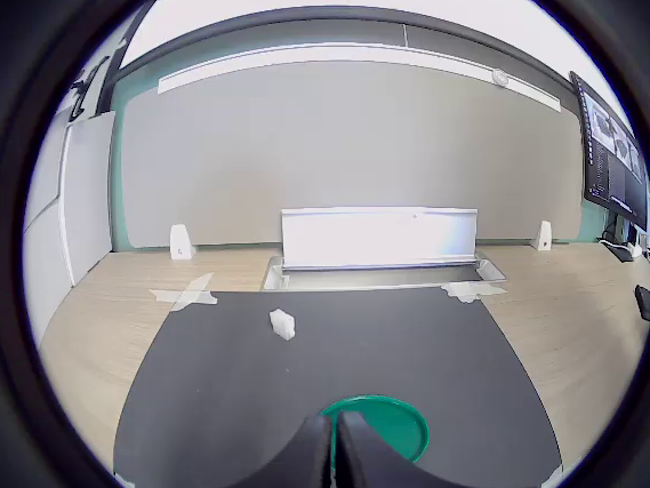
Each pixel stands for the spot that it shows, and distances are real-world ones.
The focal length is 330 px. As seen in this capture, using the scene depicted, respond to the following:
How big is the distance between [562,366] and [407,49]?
1.603 ft

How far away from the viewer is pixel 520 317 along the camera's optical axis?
0.316 m

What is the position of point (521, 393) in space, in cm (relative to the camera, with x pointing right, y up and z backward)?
(17.4, -13.5, -20.1)

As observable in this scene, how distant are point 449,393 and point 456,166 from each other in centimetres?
36.0

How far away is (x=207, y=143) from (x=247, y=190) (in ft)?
0.353

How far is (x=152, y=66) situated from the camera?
0.416m

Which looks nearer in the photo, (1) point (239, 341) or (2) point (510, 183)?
(1) point (239, 341)

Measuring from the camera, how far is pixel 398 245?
1.621ft

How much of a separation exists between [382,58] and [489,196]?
0.290 metres

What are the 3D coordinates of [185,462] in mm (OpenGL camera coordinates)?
(-113, -165, -149)

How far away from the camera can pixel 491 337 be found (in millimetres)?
289

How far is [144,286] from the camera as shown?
0.418 m

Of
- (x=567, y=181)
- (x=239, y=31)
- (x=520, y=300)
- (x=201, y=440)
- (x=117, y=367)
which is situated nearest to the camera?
(x=201, y=440)

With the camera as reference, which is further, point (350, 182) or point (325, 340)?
point (350, 182)

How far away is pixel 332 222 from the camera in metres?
0.487

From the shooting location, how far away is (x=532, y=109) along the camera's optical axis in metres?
0.410

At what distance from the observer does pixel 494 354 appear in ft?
0.861

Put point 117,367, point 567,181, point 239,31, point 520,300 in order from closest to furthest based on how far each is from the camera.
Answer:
1. point 117,367
2. point 520,300
3. point 239,31
4. point 567,181

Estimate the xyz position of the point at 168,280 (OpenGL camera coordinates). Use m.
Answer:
(-0.245, -0.054, -0.438)

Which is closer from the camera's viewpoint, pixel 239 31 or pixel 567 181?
pixel 239 31

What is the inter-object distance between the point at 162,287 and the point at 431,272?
0.418m

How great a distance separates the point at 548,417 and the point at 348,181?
434 mm

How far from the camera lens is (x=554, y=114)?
0.406 metres
